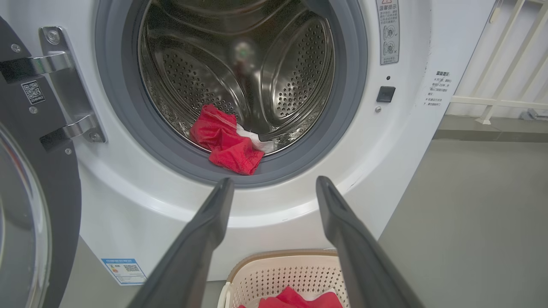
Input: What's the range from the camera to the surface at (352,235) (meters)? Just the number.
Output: 0.069
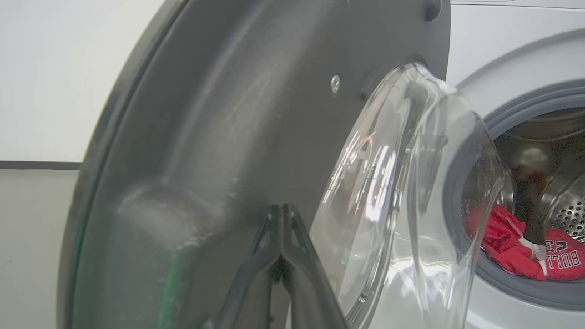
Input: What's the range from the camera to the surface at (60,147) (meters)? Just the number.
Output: 0.773
